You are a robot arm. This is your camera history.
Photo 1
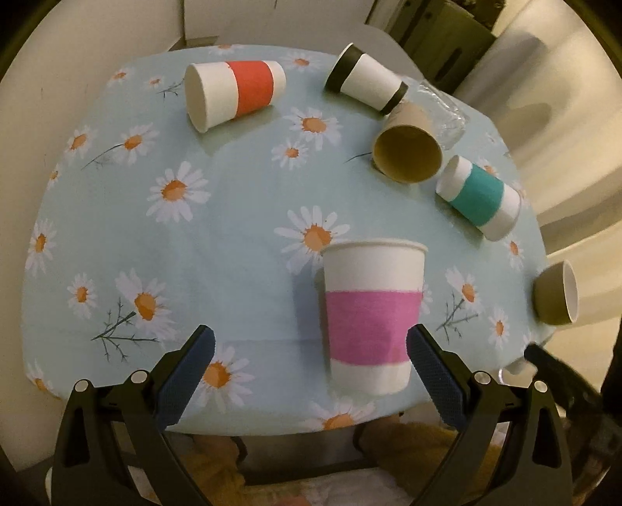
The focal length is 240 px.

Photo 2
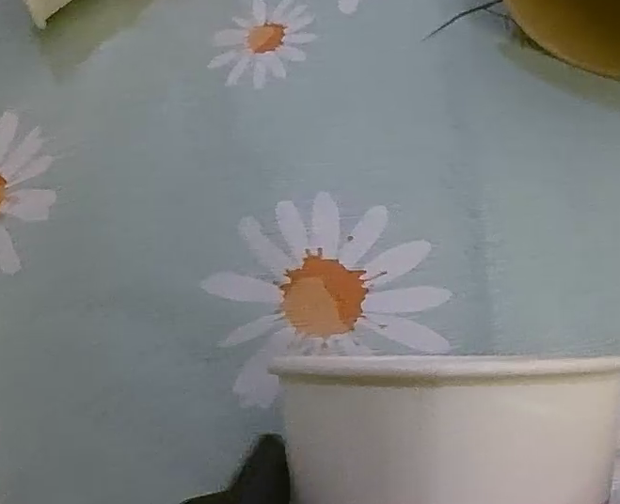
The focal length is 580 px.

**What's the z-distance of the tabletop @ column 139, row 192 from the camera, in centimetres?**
18.0 cm

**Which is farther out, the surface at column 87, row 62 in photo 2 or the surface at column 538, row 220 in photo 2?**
the surface at column 87, row 62 in photo 2

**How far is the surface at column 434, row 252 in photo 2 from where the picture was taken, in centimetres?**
16.0 cm

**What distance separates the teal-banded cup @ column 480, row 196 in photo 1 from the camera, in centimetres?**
19.9 cm

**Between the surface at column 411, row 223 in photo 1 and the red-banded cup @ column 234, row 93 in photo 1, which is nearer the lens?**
the red-banded cup @ column 234, row 93 in photo 1

